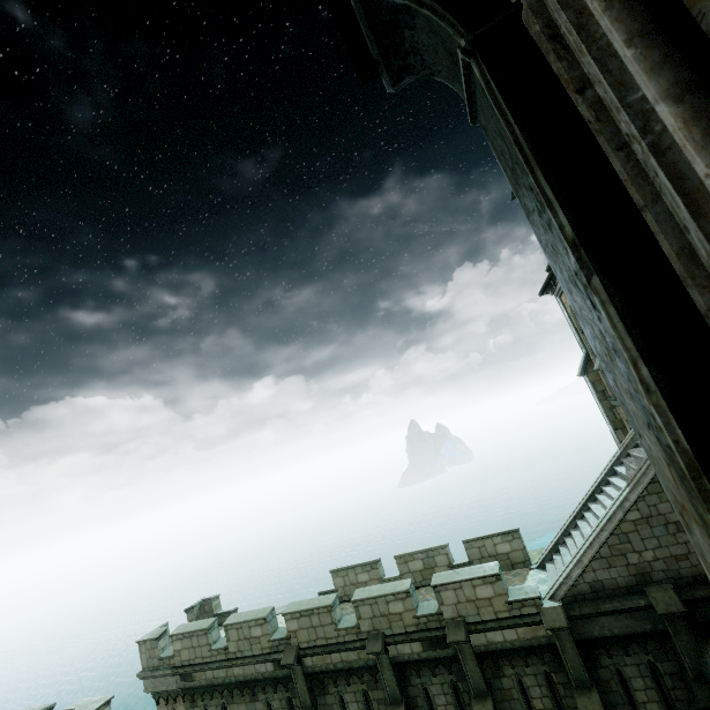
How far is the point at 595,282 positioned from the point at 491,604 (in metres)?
13.6

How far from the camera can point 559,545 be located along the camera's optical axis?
13436 mm

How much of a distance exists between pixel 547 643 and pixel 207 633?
12.9 m

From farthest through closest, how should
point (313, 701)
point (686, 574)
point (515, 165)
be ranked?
point (313, 701) → point (686, 574) → point (515, 165)

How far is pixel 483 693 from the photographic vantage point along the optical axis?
11.1 m

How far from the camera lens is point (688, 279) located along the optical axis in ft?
2.56

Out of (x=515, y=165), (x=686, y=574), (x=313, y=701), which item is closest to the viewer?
(x=515, y=165)

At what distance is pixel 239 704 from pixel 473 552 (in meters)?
11.0

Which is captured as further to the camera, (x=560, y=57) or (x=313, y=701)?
(x=313, y=701)

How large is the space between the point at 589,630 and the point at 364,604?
678cm

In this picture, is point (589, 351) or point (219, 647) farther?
point (589, 351)

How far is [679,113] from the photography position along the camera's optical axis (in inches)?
27.5

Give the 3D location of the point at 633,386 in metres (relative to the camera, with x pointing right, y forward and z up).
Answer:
(0.65, 0.87, -0.07)

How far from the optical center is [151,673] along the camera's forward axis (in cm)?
1567

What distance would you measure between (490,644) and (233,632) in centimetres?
983

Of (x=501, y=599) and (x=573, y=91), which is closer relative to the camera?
(x=573, y=91)

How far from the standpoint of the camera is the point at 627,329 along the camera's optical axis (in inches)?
32.1

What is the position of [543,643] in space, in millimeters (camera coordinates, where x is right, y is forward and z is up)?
(5458, 10700, -8398)

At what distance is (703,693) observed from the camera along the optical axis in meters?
9.12

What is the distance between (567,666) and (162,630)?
1623 cm

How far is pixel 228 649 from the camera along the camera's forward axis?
14.6m

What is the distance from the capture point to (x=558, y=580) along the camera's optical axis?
37.2 ft

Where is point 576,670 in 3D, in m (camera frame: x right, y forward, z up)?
(6.20, 10.31, -8.84)
